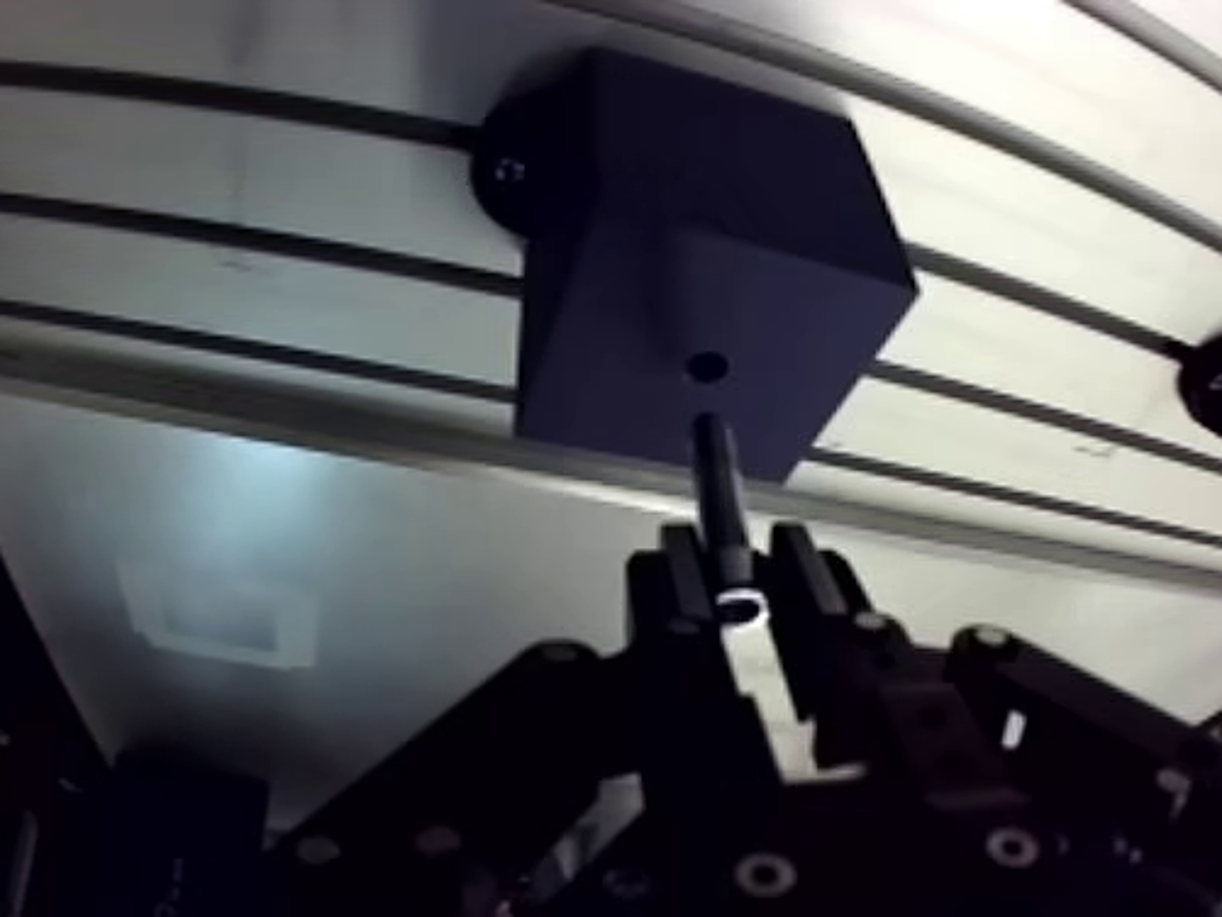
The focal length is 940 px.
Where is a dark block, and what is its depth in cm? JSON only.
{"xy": [718, 281], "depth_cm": 19.2}
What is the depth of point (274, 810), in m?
0.684
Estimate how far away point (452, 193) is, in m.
0.257
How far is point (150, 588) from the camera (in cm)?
41.6
